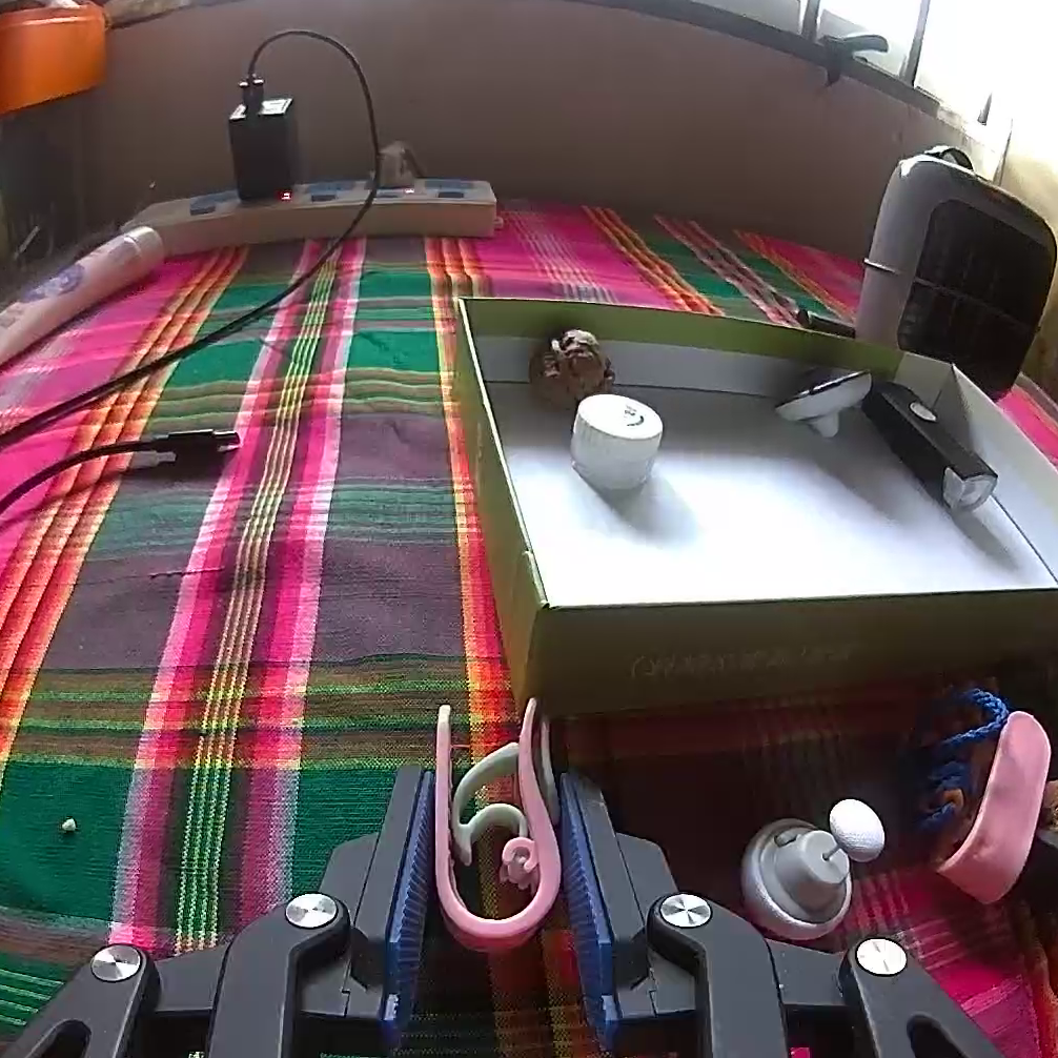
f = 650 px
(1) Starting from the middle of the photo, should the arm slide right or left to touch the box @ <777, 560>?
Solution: right
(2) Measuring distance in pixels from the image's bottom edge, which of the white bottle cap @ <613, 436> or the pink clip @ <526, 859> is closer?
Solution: the pink clip
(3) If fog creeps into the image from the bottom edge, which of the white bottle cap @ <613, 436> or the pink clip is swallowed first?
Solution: the pink clip
